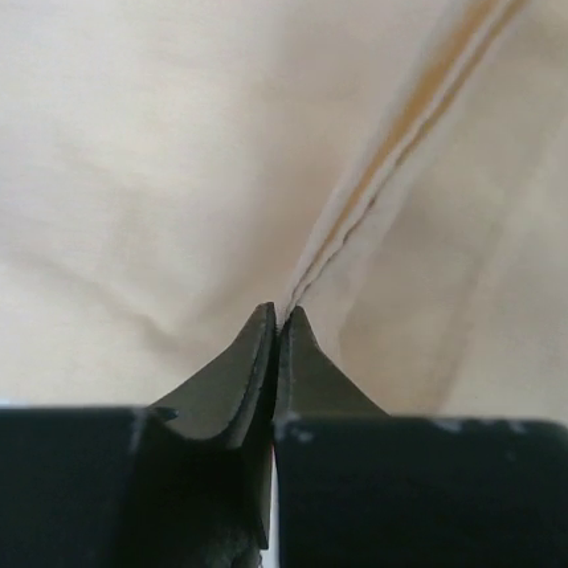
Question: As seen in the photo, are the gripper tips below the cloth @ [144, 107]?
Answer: Yes.

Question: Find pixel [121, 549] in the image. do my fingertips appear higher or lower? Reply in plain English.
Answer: The fingertips are higher in the image.

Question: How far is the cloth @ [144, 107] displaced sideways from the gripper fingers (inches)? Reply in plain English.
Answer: 2.0 inches left, roughly.

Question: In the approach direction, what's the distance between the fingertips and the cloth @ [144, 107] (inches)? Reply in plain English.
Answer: Still 2.8 inches.

